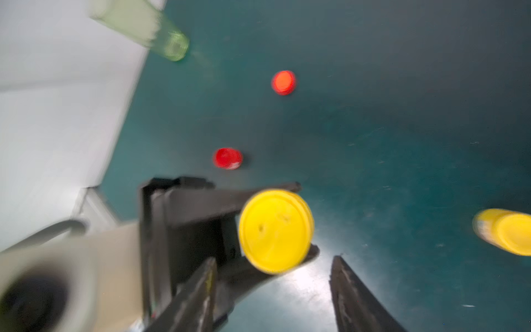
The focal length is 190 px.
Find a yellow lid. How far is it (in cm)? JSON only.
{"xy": [275, 231], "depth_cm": 8.5}
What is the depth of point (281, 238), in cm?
8.3
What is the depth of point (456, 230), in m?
0.207
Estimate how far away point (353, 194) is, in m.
0.253
